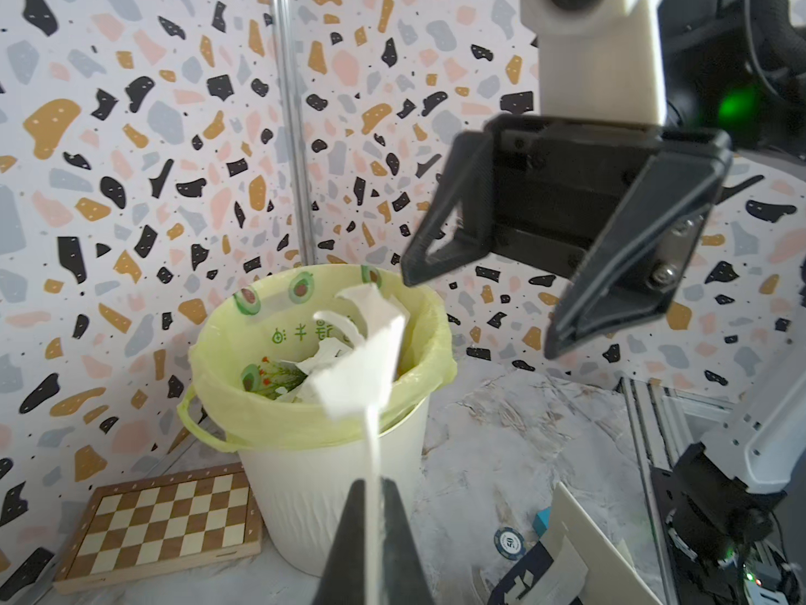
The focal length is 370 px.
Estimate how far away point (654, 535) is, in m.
0.49
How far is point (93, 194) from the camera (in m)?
0.48
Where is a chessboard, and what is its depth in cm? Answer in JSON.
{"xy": [181, 521], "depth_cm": 49.9}
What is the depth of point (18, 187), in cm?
40.5
